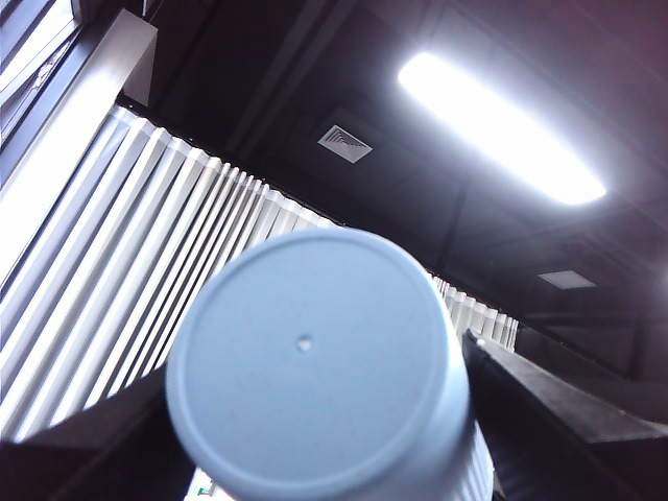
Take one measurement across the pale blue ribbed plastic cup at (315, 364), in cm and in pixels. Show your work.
Actual size ≈ 5.8 cm
Edges: (167, 364), (464, 364)
Size in pixels = 464 − 167 = 297 px
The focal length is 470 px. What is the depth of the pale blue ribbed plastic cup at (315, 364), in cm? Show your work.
Distance from the camera = focal length × actual size / size in pixels = 470 × 5.8 / 297 = 9.2 cm
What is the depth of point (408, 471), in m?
0.080
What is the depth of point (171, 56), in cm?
295.7
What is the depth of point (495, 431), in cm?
11.0
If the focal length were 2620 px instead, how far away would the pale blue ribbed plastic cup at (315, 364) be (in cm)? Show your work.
Distance from the camera = focal length × actual size / size in pixels = 2620 × 5.8 / 297 = 51.2 cm
